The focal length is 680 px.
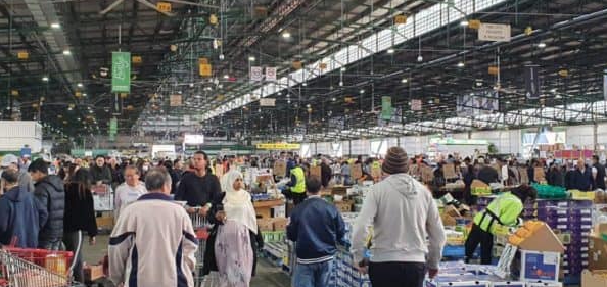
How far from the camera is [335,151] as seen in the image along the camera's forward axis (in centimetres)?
7898

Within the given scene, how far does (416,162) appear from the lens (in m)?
25.5

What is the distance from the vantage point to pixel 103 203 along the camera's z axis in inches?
702

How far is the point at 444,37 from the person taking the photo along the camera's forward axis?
90.4 feet

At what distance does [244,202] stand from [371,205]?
2.71 metres

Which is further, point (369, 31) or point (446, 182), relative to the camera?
point (369, 31)

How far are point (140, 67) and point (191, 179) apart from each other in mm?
28053

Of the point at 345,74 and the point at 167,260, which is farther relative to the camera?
the point at 345,74

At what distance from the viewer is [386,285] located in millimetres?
4760

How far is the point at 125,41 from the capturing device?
2788cm

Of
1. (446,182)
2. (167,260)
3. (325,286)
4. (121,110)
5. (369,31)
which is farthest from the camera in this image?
(121,110)

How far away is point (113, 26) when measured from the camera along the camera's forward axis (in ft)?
81.7

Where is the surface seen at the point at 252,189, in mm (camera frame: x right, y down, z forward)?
(-1321, 1200, 18077)

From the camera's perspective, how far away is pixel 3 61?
30.9m

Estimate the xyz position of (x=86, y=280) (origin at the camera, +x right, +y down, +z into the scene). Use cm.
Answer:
(-274, 173, 883)

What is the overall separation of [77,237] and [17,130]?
20.9 metres

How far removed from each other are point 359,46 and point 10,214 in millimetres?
20846

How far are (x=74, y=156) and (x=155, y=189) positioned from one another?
4697 cm

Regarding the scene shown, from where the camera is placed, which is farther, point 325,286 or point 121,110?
point 121,110

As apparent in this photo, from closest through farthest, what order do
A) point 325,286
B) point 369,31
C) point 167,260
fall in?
1. point 167,260
2. point 325,286
3. point 369,31

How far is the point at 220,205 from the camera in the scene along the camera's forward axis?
775 cm

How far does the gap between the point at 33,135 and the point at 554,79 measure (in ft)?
90.7

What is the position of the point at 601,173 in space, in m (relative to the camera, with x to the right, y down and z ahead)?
(9.68, 0.96, 21.97)
